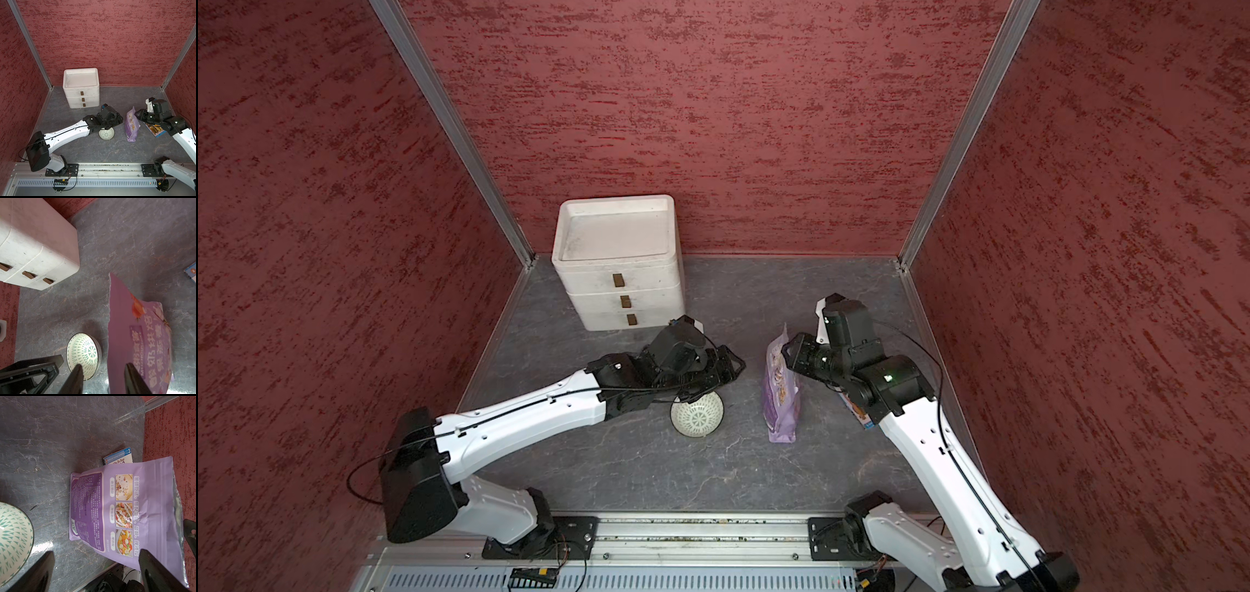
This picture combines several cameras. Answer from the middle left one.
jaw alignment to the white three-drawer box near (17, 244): Left: 21.7cm and up: 7.6cm.
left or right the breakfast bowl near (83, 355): Left.
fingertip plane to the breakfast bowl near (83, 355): 20.9cm.
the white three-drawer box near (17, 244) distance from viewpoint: 30.0cm.
